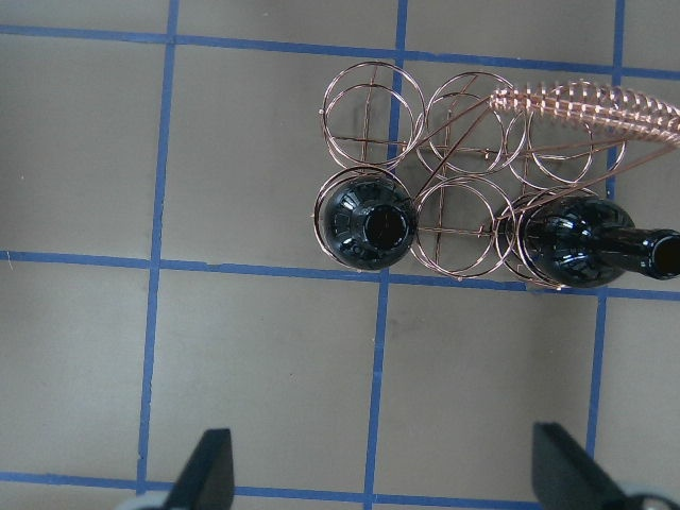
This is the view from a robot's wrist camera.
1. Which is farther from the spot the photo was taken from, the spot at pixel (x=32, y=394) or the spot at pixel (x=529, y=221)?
The spot at pixel (x=32, y=394).
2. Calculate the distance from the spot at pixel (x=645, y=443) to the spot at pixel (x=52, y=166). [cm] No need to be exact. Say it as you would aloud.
Seventy centimetres.
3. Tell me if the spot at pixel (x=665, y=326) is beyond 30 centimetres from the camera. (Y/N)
Y.
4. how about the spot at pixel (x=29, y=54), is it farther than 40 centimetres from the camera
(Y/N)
Y.
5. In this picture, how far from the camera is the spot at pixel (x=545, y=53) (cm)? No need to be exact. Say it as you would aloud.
Fifty-two centimetres.
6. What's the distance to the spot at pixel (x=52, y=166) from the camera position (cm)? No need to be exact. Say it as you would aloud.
Fifty-two centimetres.
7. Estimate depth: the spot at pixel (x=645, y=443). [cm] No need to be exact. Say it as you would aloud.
Fifty-three centimetres.
